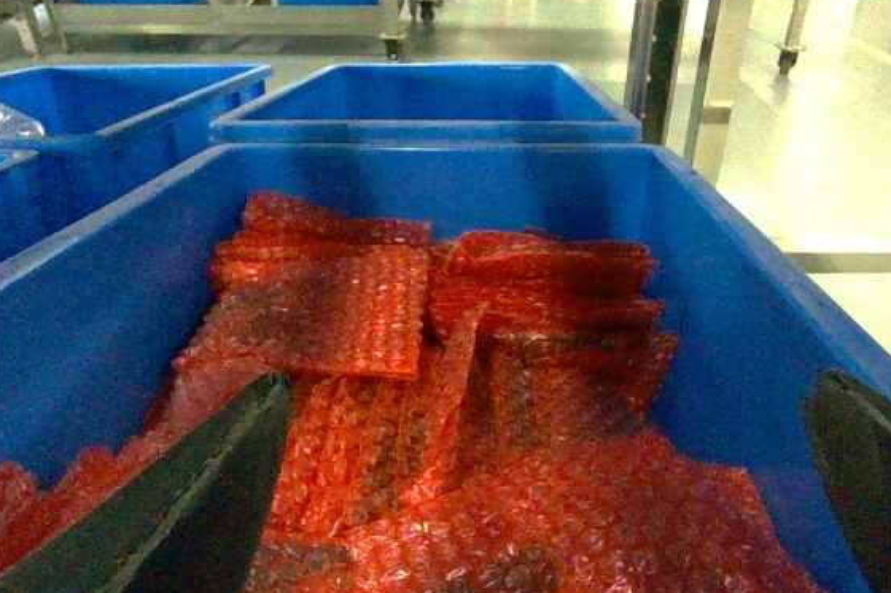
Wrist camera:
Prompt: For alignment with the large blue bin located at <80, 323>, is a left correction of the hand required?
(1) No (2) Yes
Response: 2

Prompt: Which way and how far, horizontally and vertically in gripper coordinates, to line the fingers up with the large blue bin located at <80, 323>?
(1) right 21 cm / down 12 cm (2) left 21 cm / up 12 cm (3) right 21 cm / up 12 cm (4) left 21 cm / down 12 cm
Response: 4

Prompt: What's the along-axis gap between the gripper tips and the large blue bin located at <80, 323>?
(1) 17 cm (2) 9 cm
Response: 1

